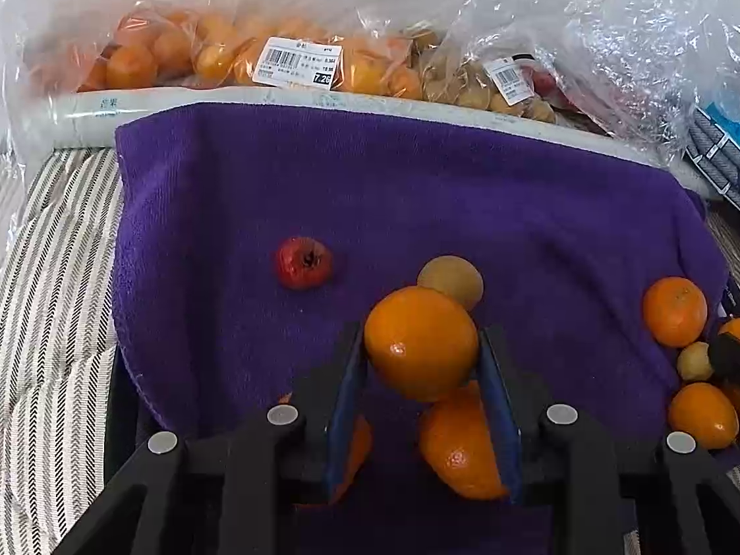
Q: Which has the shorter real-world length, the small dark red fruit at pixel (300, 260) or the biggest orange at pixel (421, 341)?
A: small dark red fruit
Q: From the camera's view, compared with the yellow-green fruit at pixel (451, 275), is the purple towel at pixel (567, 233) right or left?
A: right
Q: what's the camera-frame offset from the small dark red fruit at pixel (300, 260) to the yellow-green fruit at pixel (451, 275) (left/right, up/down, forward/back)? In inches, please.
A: right by 2.3, down by 0.3, forward by 0.5
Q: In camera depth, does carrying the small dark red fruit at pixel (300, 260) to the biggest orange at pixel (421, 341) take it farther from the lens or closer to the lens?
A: closer
